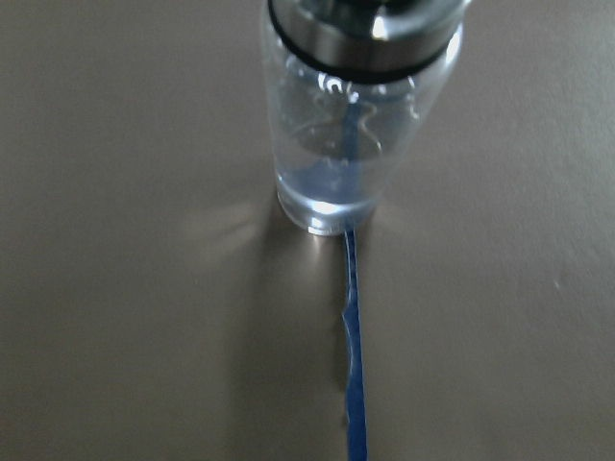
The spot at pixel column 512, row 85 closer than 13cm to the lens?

No.

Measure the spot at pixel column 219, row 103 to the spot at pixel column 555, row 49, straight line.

22.7cm.

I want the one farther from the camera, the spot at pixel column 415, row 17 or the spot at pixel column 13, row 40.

The spot at pixel column 13, row 40.

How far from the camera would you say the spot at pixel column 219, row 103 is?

27.6cm.

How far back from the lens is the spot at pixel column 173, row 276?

25.0cm.

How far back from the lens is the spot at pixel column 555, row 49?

29.8cm.

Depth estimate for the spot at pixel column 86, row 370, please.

23.6cm.

